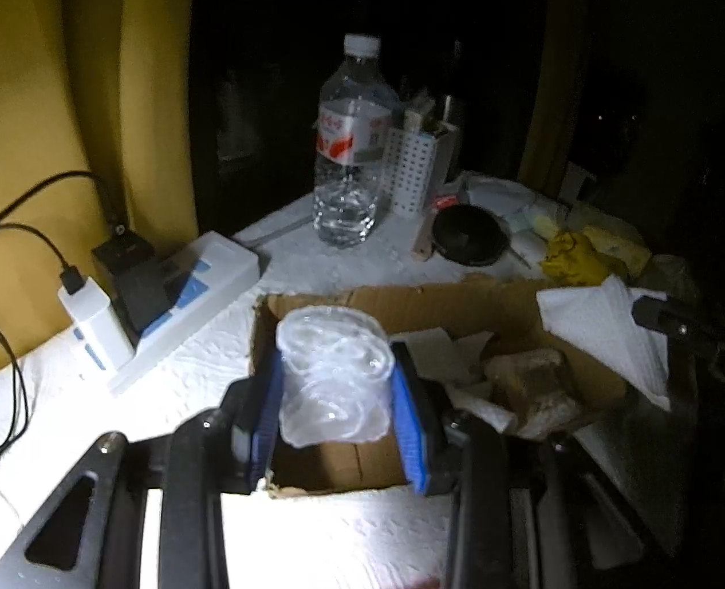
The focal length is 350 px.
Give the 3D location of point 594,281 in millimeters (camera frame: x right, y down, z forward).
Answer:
(271, -9, 346)

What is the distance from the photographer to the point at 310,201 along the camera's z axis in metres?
0.435

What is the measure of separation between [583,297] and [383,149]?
0.228 m

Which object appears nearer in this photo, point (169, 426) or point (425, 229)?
point (169, 426)

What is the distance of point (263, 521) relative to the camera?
0.180m

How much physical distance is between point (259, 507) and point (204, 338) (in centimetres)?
14.6

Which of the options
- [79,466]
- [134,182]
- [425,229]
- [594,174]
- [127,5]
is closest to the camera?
[79,466]

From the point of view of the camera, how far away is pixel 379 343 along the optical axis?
0.123m

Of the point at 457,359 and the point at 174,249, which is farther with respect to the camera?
the point at 174,249

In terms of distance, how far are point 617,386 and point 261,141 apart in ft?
1.940

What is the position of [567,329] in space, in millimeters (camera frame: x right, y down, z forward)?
(137, 26, 205)

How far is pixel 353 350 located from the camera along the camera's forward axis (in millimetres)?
118

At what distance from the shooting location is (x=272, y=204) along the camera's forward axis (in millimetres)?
435

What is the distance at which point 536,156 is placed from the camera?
2.436 ft

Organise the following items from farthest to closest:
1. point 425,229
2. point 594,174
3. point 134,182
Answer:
point 594,174 > point 425,229 > point 134,182

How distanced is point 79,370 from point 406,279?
32.4 cm

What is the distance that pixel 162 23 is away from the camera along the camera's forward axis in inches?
5.29

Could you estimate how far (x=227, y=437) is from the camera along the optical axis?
74 millimetres

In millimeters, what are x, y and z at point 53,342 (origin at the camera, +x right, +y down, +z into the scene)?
(-265, 50, 216)

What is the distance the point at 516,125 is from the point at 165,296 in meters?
0.827

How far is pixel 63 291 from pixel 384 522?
0.263m

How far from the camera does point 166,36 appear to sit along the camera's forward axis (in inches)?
5.67

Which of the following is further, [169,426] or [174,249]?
[174,249]
